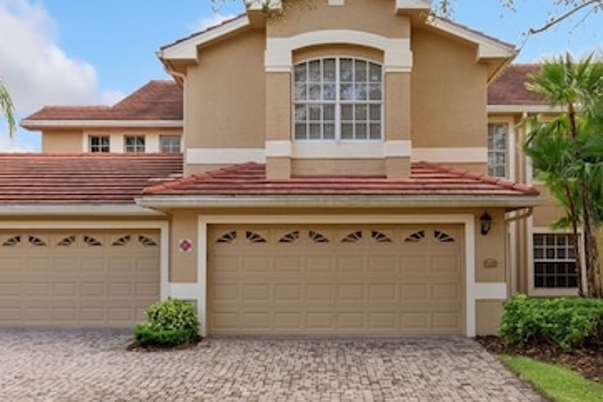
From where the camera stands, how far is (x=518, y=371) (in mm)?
9811

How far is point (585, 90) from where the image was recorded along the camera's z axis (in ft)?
41.2

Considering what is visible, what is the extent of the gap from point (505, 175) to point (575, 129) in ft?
16.7

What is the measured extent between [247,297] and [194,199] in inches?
92.7

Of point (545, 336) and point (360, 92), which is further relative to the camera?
point (360, 92)

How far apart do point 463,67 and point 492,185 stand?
3.38 meters

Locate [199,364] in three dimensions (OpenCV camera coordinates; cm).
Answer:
(-172, 276, 1087)

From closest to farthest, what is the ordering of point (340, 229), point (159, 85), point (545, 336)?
point (545, 336) → point (340, 229) → point (159, 85)

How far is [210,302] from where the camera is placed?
13564 mm

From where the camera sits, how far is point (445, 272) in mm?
13445

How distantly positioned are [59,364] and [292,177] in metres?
5.94

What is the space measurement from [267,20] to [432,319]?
7.35m

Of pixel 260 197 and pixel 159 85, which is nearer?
pixel 260 197

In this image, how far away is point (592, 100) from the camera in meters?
12.3

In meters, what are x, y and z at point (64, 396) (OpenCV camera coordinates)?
(-3.26, 2.69, 8.92)

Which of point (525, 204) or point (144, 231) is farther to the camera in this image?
point (144, 231)

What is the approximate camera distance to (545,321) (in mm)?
11395

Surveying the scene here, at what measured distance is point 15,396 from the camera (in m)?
8.94

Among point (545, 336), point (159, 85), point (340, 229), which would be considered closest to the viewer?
point (545, 336)

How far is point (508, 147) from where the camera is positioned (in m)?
18.2

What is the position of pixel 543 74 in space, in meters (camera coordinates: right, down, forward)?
(4.90, -2.54, 13.12)

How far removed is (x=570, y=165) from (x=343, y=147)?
15.3 feet

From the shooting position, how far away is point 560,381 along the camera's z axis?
29.8ft
